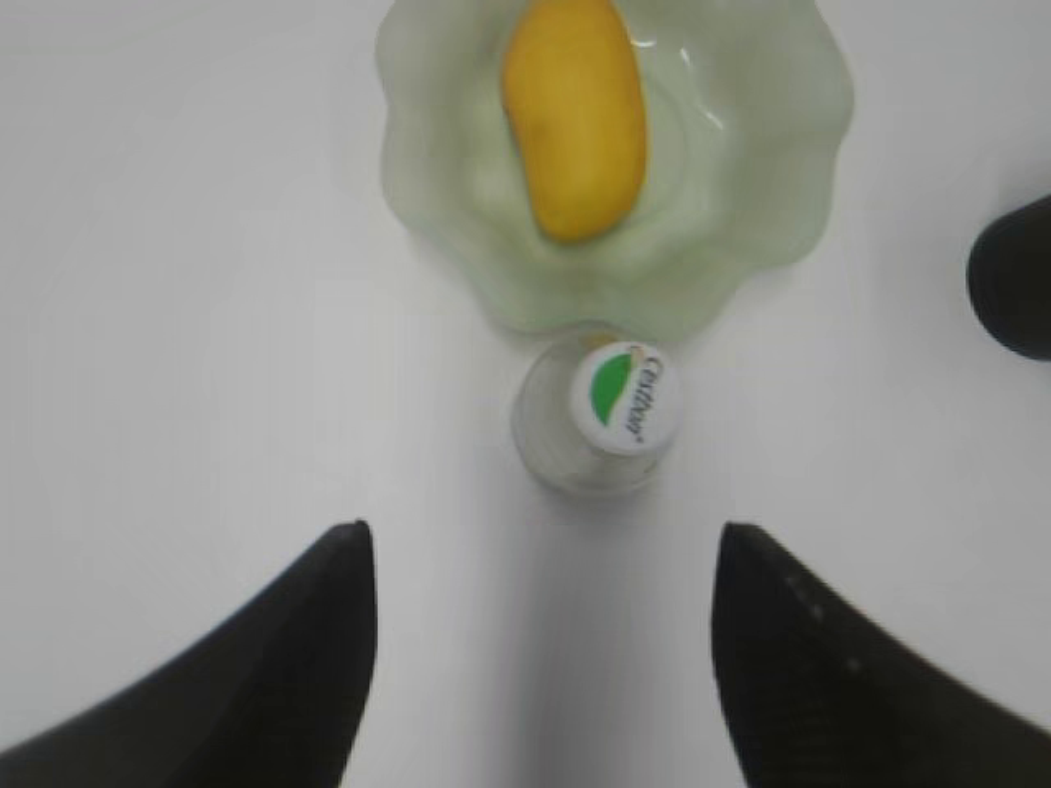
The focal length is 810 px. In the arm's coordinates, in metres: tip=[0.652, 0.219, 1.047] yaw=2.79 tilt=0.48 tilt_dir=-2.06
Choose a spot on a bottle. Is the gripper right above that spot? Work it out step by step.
Bottle: pixel (600, 401)
Going straight down, the gripper lands at: (494, 491)
Error right in the picture ~ 0.025 m
Error up in the picture ~ 0.033 m
Picture right, in the arm's axes = (cos(yaw), sin(yaw)) = (cos(2.79), sin(2.79)) = (-0.939, 0.344)
Picture up, in the arm's axes = (-sin(yaw), cos(yaw)) = (-0.344, -0.939)
Move = error right * picture right + error up * picture up = 0.025 * (-0.939, 0.344) + 0.033 * (-0.344, -0.939) = (-0.035, -0.022) m
Goal = tip + move = (0.652, 0.219) + (-0.035, -0.022) = (0.617, 0.197) m
Length of the move = sqrt((-0.035)**2 + (-0.022)**2) = 0.041 m
Lined up (within 0.02 m)? 0.041 >= 0.02, so no
